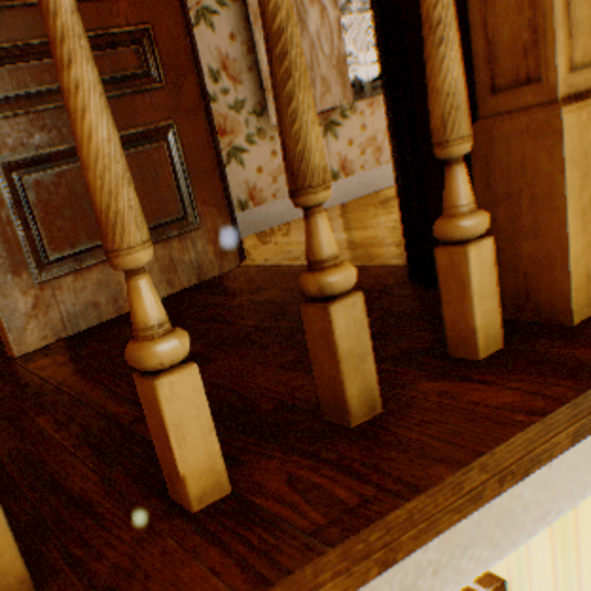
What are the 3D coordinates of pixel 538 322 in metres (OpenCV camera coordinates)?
(0.51, 0.08, 1.45)

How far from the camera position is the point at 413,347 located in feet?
4.77

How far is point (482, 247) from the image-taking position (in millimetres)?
1284

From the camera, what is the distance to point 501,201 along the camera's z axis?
1.44m

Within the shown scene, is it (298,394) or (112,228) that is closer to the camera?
(112,228)

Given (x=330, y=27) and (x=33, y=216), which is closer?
(x=33, y=216)

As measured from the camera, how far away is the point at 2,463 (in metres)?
1.24

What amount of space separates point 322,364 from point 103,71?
1979 mm

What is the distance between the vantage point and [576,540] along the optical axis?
1.88 metres

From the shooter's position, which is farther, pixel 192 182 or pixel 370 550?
pixel 192 182

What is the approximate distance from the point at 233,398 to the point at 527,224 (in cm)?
71

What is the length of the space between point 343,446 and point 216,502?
25cm

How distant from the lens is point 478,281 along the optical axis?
129 cm

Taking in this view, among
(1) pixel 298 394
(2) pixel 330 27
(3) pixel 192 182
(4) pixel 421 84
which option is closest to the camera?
(1) pixel 298 394

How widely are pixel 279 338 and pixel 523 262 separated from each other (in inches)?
25.0

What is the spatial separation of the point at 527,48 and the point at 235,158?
2968 millimetres

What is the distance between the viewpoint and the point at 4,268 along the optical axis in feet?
7.37

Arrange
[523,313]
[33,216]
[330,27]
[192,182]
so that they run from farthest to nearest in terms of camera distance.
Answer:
[330,27]
[192,182]
[33,216]
[523,313]

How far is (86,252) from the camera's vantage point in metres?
2.51

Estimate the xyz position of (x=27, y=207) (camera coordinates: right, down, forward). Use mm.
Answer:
(-1062, -345, 2327)

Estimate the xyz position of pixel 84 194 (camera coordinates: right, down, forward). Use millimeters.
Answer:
(-884, -412, 2494)

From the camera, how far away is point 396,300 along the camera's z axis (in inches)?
73.6

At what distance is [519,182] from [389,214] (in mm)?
2177
